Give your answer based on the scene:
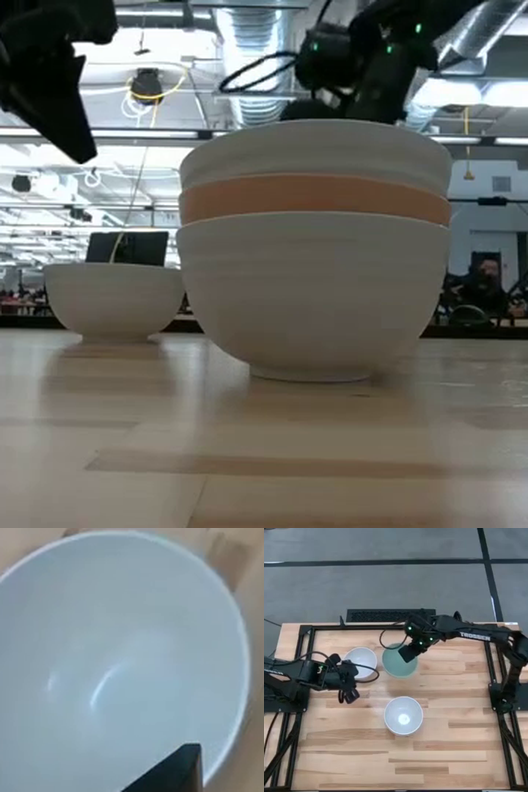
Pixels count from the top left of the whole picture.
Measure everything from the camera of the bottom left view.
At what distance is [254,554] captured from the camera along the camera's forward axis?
30.2 centimetres

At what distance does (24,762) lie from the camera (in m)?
0.267

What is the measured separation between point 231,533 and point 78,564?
0.357ft

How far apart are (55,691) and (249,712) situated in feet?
0.370

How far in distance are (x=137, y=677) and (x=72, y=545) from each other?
8.4 centimetres

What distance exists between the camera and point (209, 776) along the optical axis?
7.82 inches

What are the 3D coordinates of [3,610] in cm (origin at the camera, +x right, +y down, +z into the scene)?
(-6.4, -2.5, 26.7)

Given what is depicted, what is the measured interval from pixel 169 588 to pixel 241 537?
0.278 feet

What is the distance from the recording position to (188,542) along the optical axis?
32.1 centimetres

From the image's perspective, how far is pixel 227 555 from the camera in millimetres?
308

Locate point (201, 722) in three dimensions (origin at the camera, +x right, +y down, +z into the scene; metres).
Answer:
(0.039, 0.034, 0.263)

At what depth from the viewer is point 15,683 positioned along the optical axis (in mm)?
279

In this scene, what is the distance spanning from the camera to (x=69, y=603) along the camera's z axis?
0.278 m

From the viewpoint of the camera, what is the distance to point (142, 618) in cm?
28.2

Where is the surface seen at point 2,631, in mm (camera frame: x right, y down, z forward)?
(-65, -14, 270)

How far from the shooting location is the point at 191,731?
0.270 meters
